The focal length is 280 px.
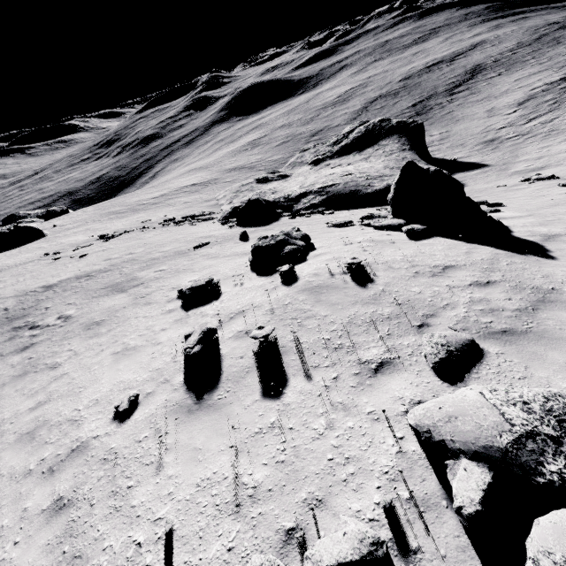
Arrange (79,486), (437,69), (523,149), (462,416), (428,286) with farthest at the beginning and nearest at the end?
(437,69)
(523,149)
(428,286)
(79,486)
(462,416)

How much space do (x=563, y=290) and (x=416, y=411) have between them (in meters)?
5.33

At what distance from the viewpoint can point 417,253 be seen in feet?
29.0

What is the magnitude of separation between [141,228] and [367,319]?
2866cm

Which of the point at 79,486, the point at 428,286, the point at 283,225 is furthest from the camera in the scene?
the point at 283,225

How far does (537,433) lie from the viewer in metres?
3.12

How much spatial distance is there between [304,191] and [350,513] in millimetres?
24871

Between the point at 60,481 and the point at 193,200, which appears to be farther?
the point at 193,200

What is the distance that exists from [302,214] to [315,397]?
1855 centimetres

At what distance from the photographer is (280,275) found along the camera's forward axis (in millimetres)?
9047

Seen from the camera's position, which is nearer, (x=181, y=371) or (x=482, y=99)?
(x=181, y=371)

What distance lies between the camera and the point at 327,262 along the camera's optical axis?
909 centimetres

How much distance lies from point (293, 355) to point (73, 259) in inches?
909

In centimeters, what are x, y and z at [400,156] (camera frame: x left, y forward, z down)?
(-1218, 2942, -1319)

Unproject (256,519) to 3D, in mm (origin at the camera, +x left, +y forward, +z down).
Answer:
(309, 3242, 2710)

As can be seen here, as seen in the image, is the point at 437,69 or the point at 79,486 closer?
the point at 79,486

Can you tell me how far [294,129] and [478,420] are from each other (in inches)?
3047

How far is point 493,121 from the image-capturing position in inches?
1455

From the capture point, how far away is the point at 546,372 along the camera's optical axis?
14.1ft

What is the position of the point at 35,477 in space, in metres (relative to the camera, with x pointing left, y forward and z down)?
(4.50, 5.15, 3.53)

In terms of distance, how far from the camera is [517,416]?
330cm

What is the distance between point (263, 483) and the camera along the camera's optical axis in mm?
3613

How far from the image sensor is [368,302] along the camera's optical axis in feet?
22.1
